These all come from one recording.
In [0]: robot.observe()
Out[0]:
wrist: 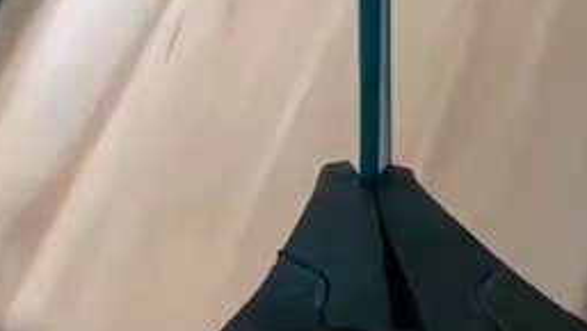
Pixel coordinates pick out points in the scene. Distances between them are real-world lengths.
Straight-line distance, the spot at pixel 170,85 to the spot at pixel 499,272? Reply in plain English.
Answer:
The straight-line distance between the spot at pixel 170,85 and the spot at pixel 499,272 is 29.9 cm.
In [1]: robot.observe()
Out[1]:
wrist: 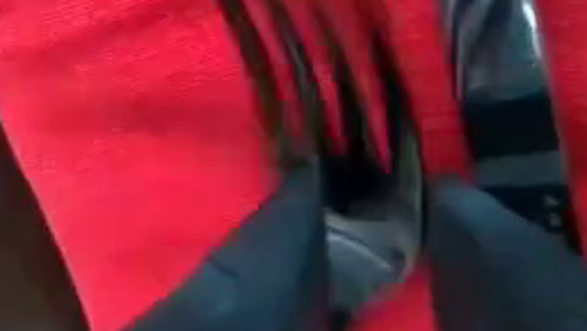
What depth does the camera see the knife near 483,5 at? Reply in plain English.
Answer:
The z-distance from the camera to the knife near 483,5 is 8.5 cm.
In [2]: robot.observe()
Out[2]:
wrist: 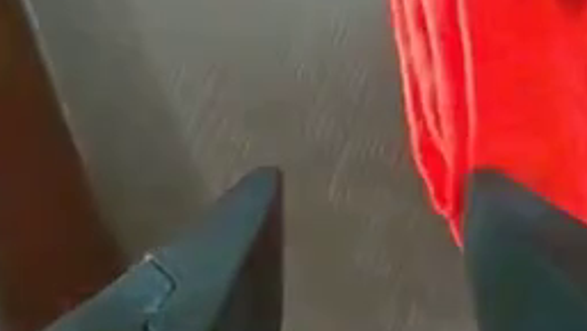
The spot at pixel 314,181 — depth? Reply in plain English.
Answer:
From the lens, the spot at pixel 314,181 is about 13.7 cm away.
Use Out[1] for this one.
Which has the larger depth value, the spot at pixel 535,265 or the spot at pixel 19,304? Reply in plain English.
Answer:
Ranking the spot at pixel 535,265 and the spot at pixel 19,304 by depth, the farther comes out as the spot at pixel 19,304.
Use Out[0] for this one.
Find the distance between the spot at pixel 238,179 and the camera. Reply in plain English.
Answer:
The camera sees the spot at pixel 238,179 at a depth of 33.5 cm.
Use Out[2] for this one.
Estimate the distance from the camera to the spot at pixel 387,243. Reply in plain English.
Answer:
The distance between the camera and the spot at pixel 387,243 comes out to 13.6 cm.
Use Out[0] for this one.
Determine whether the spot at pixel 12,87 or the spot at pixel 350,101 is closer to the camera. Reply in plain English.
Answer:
Of the two, the spot at pixel 12,87 and the spot at pixel 350,101, the one nearest the camera is the spot at pixel 350,101.
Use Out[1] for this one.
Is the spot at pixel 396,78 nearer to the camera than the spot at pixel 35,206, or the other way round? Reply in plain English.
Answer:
Between the spot at pixel 35,206 and the spot at pixel 396,78, the one more in the foreground is the spot at pixel 396,78.
